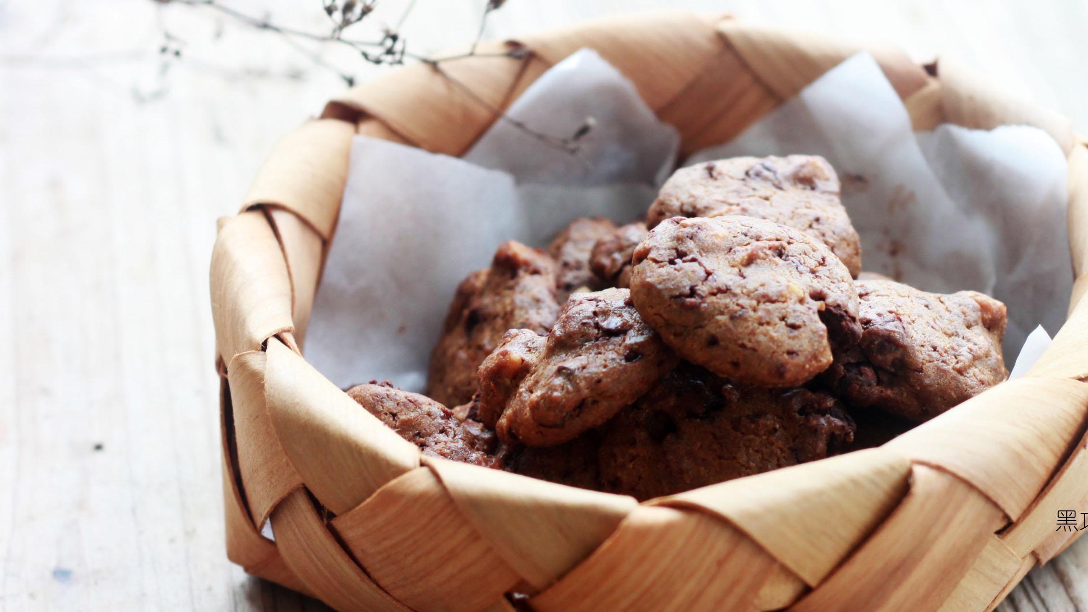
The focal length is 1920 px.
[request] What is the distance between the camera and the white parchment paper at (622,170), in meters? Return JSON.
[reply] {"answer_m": 0.458}
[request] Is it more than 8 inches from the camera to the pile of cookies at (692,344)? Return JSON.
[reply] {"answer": true}
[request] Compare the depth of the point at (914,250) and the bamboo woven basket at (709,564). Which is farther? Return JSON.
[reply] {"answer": "point at (914,250)"}
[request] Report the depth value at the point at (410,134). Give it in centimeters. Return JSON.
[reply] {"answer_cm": 42.2}
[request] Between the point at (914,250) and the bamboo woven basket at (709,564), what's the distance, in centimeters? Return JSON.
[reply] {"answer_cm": 13.9}
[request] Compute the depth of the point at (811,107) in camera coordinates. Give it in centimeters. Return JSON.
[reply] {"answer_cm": 43.6}
